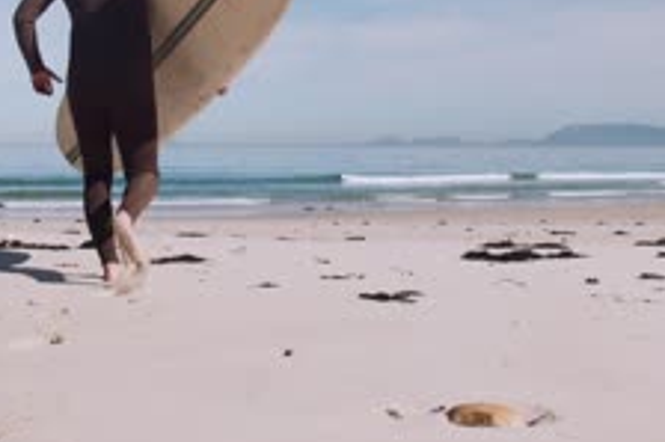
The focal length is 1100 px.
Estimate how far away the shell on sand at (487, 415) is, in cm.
295.0
